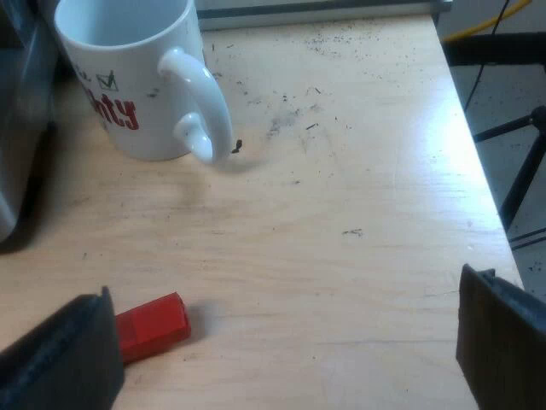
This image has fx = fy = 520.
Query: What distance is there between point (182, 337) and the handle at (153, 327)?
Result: 18 mm
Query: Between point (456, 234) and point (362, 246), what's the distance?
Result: 58 mm
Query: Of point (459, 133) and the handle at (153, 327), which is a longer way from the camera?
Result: point (459, 133)
